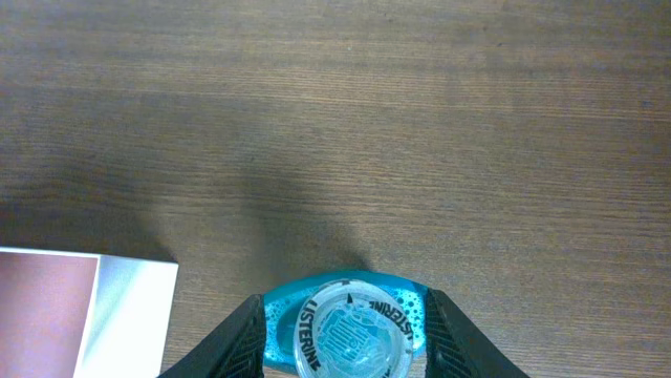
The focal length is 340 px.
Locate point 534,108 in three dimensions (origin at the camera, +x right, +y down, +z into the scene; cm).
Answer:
(18.0, -7.1, 30.1)

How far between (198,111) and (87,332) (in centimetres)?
18.8

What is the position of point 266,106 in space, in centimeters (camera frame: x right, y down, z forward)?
(-5.7, -7.0, 29.4)

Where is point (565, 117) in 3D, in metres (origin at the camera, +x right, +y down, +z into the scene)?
(0.207, -0.063, 0.299)

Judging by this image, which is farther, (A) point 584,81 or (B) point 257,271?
(A) point 584,81

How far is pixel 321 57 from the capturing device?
1.011 feet

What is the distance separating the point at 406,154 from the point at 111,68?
0.272 metres

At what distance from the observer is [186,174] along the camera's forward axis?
27.7cm

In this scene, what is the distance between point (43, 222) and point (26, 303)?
2.40 inches

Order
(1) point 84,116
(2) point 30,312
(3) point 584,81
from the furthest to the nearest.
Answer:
1. (3) point 584,81
2. (1) point 84,116
3. (2) point 30,312

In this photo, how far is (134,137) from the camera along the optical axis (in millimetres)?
285

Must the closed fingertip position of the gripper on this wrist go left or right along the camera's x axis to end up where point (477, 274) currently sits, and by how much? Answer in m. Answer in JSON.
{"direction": "right", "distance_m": 0.113}

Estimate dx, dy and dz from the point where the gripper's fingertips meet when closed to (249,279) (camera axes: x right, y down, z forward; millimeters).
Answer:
(-63, 35, 163)

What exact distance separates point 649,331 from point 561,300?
67mm

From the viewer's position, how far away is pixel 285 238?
0.266 meters

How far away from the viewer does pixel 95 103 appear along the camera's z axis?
0.293 metres

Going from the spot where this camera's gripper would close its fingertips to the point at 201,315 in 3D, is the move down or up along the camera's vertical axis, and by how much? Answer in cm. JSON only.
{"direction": "down", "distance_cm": 5.9}

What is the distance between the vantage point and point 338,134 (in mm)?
289

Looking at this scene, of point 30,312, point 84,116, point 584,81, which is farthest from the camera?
point 584,81

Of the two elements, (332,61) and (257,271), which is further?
(332,61)

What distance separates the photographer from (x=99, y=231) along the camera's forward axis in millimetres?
264

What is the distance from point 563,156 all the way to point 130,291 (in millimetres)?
340

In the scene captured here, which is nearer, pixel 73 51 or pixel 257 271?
pixel 257 271

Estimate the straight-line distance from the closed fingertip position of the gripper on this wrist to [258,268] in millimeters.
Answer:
177

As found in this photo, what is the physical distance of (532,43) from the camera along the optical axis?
0.318 metres

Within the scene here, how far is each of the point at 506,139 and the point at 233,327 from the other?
28.8cm

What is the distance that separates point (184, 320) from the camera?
0.249 metres
